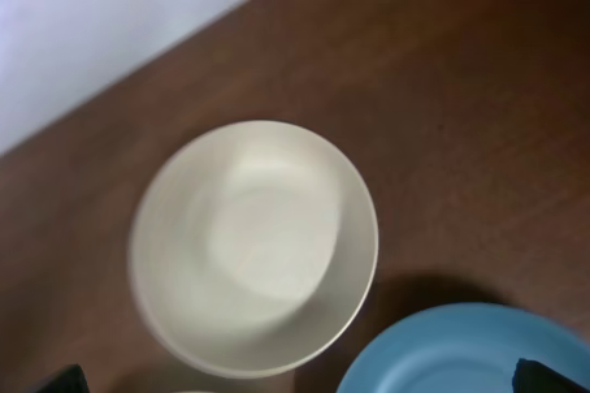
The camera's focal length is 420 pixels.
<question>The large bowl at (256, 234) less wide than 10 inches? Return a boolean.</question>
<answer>true</answer>
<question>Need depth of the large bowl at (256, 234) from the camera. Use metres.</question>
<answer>0.387 metres</answer>
